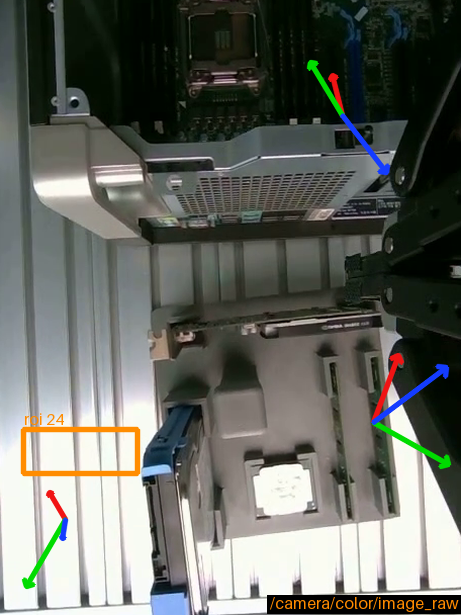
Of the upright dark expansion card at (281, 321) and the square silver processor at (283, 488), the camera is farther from the square silver processor.
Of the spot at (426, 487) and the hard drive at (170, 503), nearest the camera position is the hard drive at (170, 503).
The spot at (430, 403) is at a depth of 0.085 metres.
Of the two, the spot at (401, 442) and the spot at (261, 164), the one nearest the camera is the spot at (261, 164).
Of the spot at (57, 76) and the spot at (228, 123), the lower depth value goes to the spot at (57, 76).
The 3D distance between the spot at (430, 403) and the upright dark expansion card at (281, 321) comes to 0.206 metres.
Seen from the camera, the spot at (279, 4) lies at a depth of 0.350 metres.
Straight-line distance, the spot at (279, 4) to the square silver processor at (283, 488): 0.431 metres.
